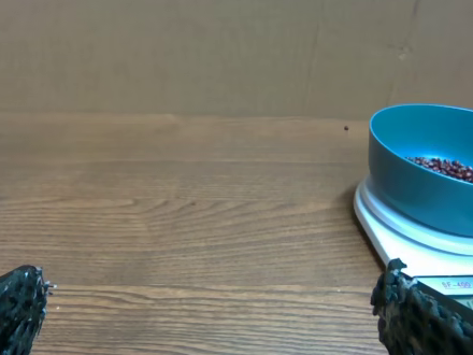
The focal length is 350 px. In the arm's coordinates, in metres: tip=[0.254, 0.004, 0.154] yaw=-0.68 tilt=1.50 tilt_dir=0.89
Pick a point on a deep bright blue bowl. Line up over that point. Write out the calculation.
Deep bright blue bowl: pixel (468, 136)
Going straight down, the gripper lands: below the picture
Error right in the picture ~ 0.283 m
Error up in the picture ~ 0.282 m
Picture right, in the arm's axes = (cos(yaw), sin(yaw)) = (cos(-0.68), sin(-0.68)) = (0.778, -0.629)
Picture up, in the arm's axes = (-sin(yaw), cos(yaw)) = (0.629, 0.778)
Move = error right * picture right + error up * picture up = 0.283 * (0.778, -0.629) + 0.282 * (0.629, 0.778) = (0.398, 0.041) m
New position = tip + move = (0.254, 0.004) + (0.398, 0.041) = (0.652, 0.045) m
Length of the move = sqrt(0.398**2 + 0.041**2) = 0.400 m
Lined up to begin with (within 0.02 m)? 0.400 >= 0.02, so no
